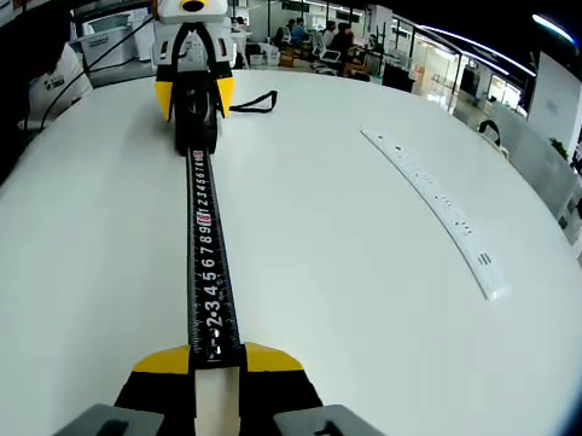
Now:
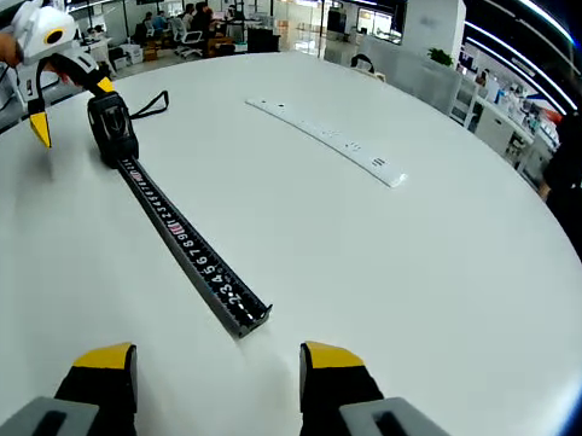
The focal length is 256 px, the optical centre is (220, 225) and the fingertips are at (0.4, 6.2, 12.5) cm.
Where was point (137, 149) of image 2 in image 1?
[213, 141]
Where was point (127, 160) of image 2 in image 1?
[200, 150]
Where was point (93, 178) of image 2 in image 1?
[160, 157]
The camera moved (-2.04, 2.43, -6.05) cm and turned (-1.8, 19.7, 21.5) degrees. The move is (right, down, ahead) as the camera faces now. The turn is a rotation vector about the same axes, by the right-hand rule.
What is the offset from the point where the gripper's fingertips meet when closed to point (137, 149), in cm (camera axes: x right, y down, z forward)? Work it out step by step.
Match in image 1: (213, 141)
Lens distortion: too large to triangulate
Estimated depth ≈ 29.2 cm
Right of the camera ≈ -10.2 cm
Down from the camera ≈ -9.4 cm
Offset = (right, down, depth) - fingertips = (-10.2, -9.4, 29.2) - (0.4, 6.2, 12.5) = (-10.6, -15.6, 16.7) cm
Between the fingers? no
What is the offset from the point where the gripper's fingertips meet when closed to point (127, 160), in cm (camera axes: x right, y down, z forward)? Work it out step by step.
Match in image 1: (200, 150)
Lens distortion: too large to triangulate
Estimated depth ≈ 29.0 cm
Right of the camera ≈ -11.4 cm
Down from the camera ≈ -8.0 cm
Offset = (right, down, depth) - fingertips = (-11.4, -8.0, 29.0) - (0.4, 6.2, 12.5) = (-11.8, -14.2, 16.5) cm
Between the fingers? no
